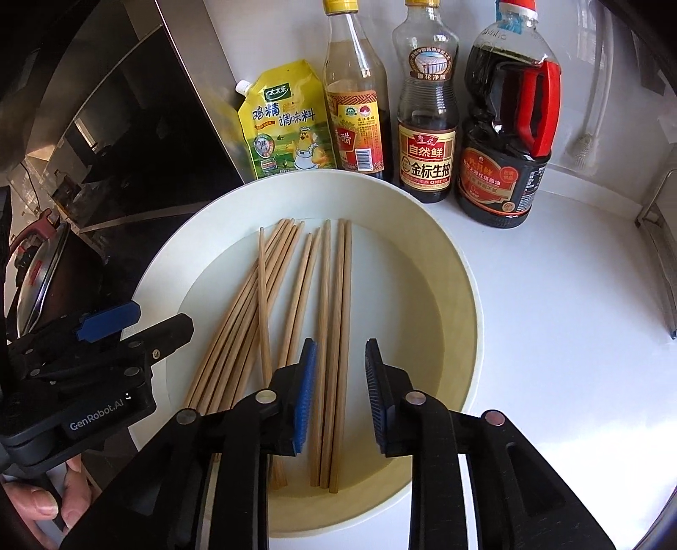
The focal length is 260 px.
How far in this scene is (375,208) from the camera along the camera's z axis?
22.3 cm

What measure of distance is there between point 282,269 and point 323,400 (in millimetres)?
125

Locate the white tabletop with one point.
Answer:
(571, 339)

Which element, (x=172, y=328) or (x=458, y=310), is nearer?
(x=172, y=328)

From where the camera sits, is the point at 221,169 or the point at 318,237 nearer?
the point at 318,237

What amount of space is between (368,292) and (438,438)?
162 millimetres

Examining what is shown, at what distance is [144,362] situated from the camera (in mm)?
87

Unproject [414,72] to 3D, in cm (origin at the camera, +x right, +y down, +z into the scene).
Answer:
(6.4, -18.7, 16.2)

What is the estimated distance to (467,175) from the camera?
9.18 inches

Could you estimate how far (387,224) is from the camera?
224 millimetres

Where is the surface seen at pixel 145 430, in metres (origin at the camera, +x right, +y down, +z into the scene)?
(-0.154, 0.113, 0.139)

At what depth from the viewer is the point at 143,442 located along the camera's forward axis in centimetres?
12.7

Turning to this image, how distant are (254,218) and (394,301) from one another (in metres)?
0.170

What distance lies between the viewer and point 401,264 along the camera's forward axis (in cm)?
22.2

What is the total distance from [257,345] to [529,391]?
23.8 centimetres

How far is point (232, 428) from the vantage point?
61 millimetres

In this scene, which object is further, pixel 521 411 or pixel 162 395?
pixel 162 395

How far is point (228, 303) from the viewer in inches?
9.28
